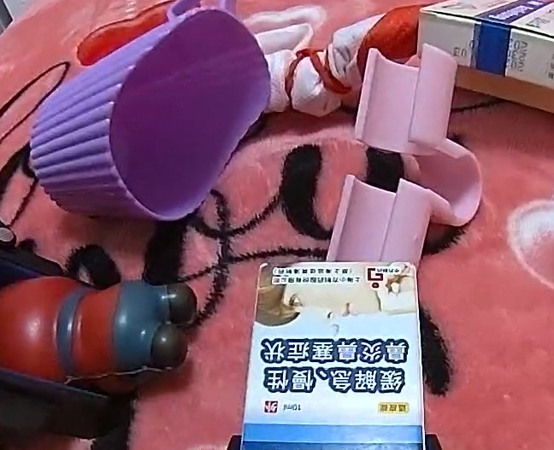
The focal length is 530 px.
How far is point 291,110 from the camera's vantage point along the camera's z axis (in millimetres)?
218

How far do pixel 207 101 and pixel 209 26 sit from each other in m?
0.027

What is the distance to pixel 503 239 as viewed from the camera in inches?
5.74

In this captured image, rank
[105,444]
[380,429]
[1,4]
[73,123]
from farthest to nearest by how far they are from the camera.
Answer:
[1,4]
[73,123]
[105,444]
[380,429]

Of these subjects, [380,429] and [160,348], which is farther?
[160,348]

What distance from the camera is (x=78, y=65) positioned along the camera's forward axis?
31.1 centimetres

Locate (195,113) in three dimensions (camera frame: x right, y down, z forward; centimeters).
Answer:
(-2.8, -3.9, 17.9)

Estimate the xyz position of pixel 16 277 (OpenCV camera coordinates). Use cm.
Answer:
(-8.7, 1.4, 16.1)

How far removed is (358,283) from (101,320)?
0.068 metres

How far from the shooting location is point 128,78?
0.152 meters

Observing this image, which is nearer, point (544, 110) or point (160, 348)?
point (160, 348)

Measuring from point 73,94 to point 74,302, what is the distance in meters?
0.074

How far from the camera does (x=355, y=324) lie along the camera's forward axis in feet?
0.363

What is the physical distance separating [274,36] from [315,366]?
0.161m

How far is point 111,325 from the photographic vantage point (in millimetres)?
131

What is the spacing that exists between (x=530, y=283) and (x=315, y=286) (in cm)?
6.2

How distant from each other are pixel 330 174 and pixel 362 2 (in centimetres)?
15.2

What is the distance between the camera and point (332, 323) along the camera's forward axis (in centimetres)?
11.2

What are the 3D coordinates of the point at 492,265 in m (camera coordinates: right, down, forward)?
(0.060, 0.010, 0.140)

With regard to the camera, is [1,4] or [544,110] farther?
[1,4]

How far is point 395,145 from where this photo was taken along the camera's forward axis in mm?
152

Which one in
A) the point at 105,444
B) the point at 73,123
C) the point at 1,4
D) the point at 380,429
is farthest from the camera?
the point at 1,4

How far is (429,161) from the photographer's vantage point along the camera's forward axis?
15.2 cm
